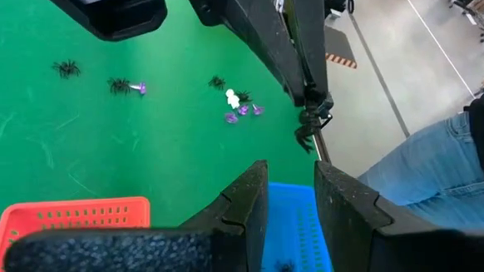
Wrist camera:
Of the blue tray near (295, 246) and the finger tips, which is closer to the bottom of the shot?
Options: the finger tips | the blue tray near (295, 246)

the blue tray near (295, 246)

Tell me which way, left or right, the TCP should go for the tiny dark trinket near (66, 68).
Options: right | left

left

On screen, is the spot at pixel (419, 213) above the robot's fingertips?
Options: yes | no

no

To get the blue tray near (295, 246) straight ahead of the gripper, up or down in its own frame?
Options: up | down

down

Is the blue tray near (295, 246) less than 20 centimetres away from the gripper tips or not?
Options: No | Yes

No

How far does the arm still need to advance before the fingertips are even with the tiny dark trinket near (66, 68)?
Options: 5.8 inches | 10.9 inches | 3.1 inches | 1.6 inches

10.9 inches

